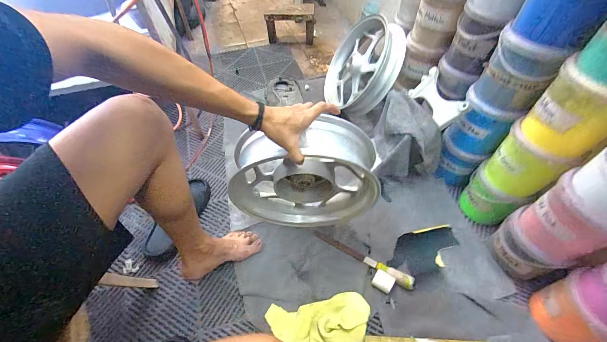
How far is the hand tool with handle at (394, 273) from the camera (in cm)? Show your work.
Edges: (315, 235), (414, 284)
Physical size ≈ 32.2 cm
Size in pixels = √((414 - 315)² + (284 - 235)²) = 110 px
Focal length ≈ 270 px
Distance from the camera = focal length · physical size / size in pixels = 270 · 32.2 / 110 = 79.0 cm
